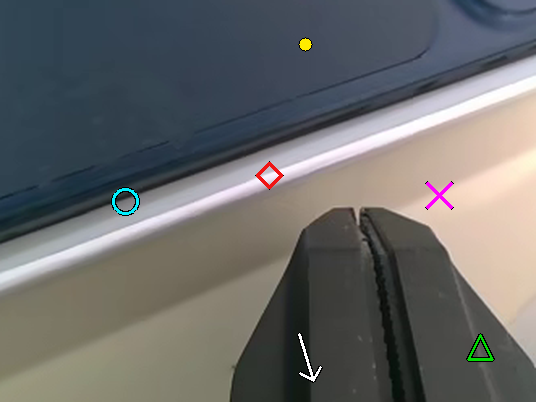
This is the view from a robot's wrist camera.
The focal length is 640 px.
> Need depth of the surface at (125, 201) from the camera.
9.2 centimeters.
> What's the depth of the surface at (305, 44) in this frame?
10.0 centimeters.
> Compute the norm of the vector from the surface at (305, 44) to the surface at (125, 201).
3.7 centimeters.
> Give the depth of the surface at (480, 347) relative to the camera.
6.7 centimeters.
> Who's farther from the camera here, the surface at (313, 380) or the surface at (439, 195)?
The surface at (439, 195).
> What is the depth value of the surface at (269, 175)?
9.9 centimeters.
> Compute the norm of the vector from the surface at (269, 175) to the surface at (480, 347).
4.4 centimeters.
